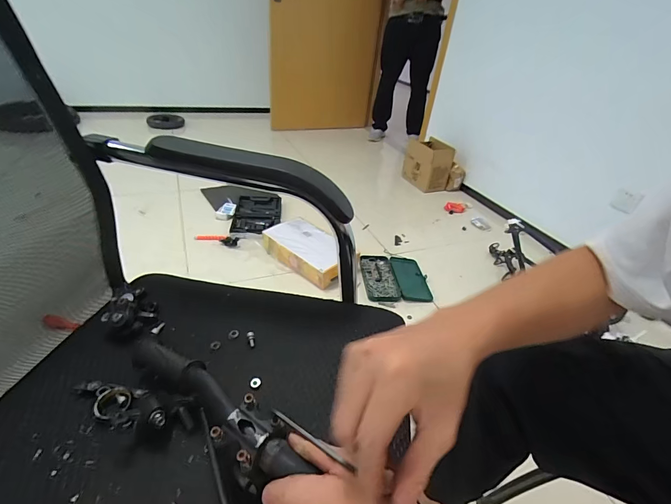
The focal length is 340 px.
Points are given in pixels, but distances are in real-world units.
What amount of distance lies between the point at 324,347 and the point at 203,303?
0.191 meters

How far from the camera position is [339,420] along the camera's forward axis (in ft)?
0.702

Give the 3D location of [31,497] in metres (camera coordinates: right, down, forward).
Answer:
(-0.260, 0.210, 0.294)

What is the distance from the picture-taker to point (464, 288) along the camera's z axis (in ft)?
4.328

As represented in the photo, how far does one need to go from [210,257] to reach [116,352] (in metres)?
0.937

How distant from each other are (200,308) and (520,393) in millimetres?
441

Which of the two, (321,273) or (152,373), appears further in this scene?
(321,273)

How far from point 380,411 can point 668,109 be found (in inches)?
57.74

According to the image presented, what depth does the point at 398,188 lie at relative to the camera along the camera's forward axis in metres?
2.067

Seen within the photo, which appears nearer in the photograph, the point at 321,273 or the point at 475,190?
the point at 321,273

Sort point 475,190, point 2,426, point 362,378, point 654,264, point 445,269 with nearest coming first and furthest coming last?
1. point 362,378
2. point 654,264
3. point 2,426
4. point 445,269
5. point 475,190

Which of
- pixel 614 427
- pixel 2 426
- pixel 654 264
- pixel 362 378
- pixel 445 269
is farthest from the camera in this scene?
pixel 445 269

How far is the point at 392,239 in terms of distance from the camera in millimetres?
1564

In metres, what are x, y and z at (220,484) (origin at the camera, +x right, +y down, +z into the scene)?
(-0.103, 0.208, 0.309)

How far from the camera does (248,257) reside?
135.1 centimetres

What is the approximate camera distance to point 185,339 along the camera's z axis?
44.1 centimetres

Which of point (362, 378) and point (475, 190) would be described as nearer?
point (362, 378)

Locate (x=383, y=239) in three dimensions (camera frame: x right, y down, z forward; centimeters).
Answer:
(21.4, -5.4, 153.5)

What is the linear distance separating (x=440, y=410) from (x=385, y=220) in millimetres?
1455

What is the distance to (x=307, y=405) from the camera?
0.382m

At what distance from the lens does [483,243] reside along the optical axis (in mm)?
1619

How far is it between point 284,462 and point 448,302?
1.100 meters

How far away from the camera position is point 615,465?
1.275 feet
